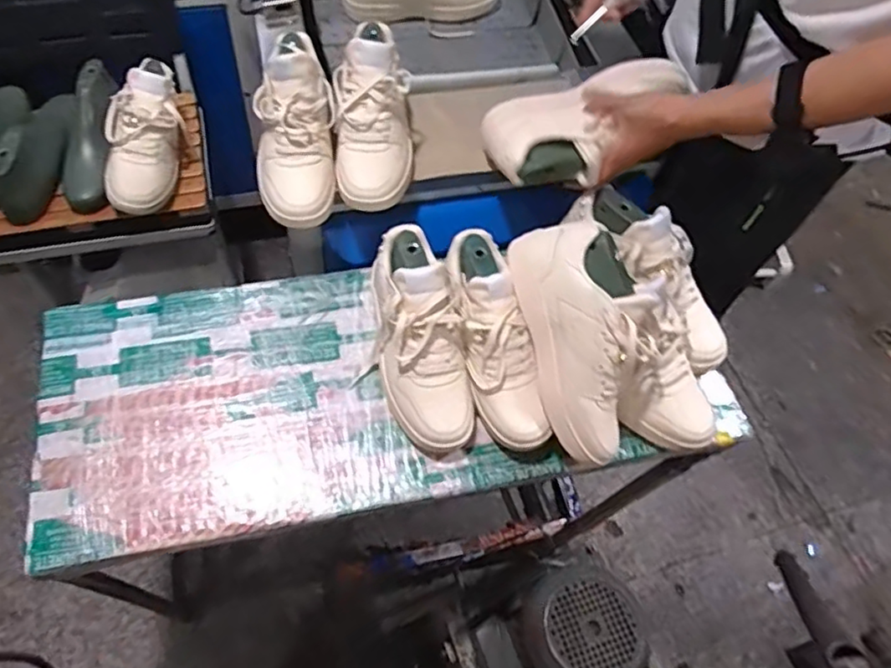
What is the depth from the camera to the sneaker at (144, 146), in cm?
95.2
